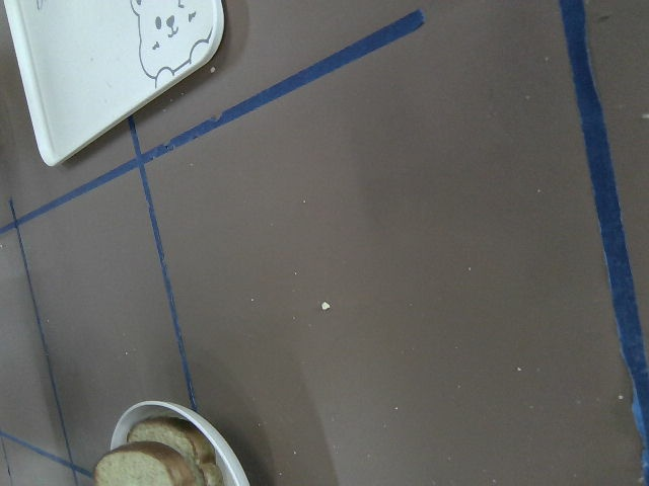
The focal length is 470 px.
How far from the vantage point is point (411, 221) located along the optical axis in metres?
0.29

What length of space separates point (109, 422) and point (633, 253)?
2.085 ft

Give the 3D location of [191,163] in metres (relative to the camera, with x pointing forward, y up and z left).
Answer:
(0.418, 0.070, 0.120)

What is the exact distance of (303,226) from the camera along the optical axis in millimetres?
344

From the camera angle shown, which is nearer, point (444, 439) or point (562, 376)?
point (562, 376)

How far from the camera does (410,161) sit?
0.922 ft

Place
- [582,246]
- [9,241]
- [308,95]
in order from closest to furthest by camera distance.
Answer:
1. [582,246]
2. [308,95]
3. [9,241]

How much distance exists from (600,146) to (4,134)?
78.8 cm

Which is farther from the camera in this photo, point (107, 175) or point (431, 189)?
point (107, 175)

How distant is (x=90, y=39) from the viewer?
49.5 cm

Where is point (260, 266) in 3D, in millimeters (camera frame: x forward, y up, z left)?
(382, -21, 53)

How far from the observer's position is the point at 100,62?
48.7 cm

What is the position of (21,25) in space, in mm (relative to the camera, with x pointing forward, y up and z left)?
(596, 277, 389)

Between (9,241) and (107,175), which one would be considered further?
(9,241)

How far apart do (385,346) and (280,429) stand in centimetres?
14.5

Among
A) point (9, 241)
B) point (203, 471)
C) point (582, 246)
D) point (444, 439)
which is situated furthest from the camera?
point (9, 241)

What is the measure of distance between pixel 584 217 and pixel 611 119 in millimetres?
46

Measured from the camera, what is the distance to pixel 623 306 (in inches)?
8.75

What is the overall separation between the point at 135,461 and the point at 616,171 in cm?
44.3

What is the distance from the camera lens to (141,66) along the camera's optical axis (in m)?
0.44

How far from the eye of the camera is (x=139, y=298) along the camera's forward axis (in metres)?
0.52

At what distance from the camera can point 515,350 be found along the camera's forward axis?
0.26 meters

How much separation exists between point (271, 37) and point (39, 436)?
2.743 feet
